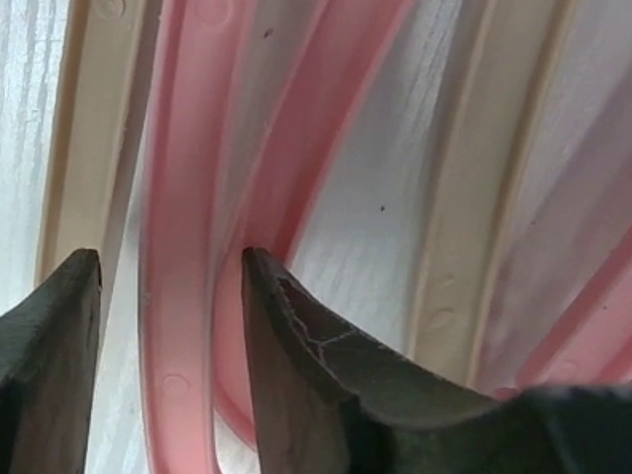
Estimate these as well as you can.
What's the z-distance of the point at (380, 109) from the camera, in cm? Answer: It's 14.5 centimeters away.
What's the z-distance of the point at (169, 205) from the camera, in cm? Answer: It's 14.4 centimeters away.
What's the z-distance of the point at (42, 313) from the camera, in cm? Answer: It's 9.8 centimeters away.
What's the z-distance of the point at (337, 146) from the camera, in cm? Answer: It's 14.4 centimeters away.
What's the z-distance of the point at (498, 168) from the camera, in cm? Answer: It's 14.9 centimeters away.
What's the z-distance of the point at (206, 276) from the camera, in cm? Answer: It's 15.2 centimeters away.
